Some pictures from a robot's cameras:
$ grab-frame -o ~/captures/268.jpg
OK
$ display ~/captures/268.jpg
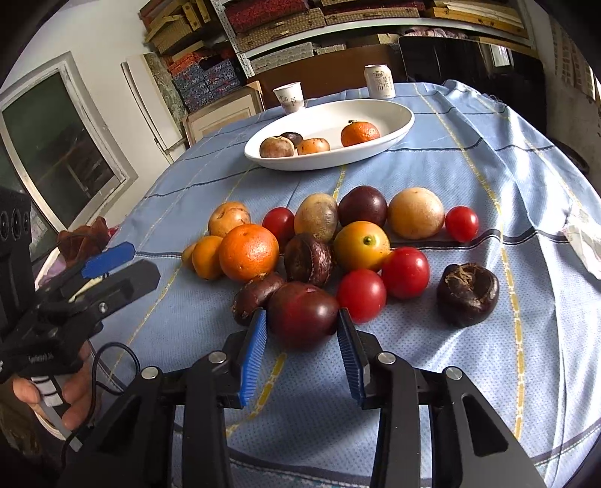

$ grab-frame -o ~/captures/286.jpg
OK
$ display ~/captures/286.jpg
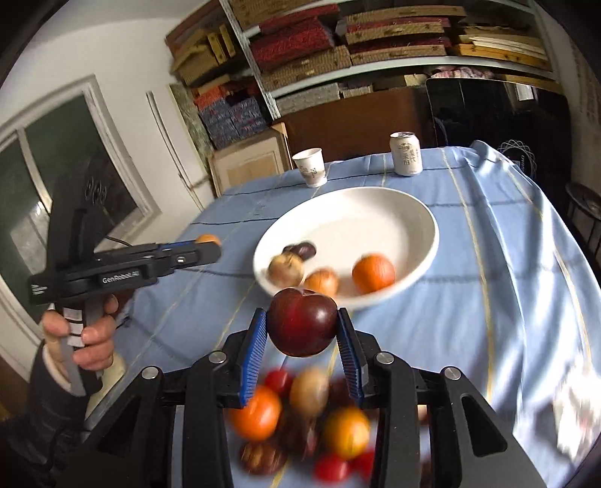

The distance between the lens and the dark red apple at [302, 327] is 11.0 centimeters.
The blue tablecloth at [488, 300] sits 18.8 centimeters from the camera.
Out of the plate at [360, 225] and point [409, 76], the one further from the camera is point [409, 76].
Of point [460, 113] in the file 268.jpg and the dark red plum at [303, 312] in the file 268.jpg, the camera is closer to the dark red plum at [303, 312] in the file 268.jpg.
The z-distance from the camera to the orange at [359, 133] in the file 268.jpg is 22.6 centimeters.
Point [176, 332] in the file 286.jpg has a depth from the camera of 31.8 centimeters.
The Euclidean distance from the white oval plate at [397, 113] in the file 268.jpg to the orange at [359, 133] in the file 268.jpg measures 13.6 centimeters.
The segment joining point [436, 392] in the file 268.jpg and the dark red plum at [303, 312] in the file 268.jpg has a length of 7.2 centimeters.
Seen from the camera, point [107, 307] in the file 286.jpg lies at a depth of 13.8 centimeters.
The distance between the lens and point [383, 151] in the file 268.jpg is 24.3 centimeters.
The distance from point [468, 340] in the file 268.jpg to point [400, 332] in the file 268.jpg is 4.4 centimeters.
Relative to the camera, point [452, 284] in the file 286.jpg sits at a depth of 22.5 centimeters.
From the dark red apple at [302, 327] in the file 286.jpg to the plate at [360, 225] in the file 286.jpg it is 27.9 centimeters.
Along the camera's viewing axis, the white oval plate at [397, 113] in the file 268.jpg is 28.7 centimeters out.
